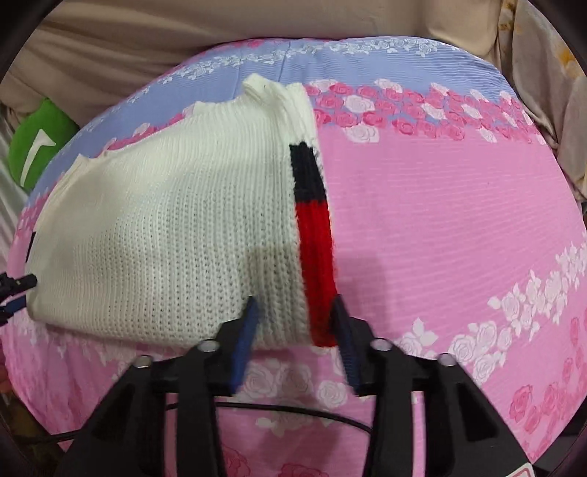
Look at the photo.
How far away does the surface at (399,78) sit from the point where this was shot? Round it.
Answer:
Around 0.24 meters
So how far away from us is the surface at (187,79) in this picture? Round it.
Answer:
Around 0.30 meters
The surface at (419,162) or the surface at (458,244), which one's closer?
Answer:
The surface at (458,244)
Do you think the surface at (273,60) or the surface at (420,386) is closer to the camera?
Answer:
The surface at (420,386)
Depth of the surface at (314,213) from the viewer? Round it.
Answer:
Around 0.12 meters
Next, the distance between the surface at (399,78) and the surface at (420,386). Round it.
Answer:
Around 0.36 meters
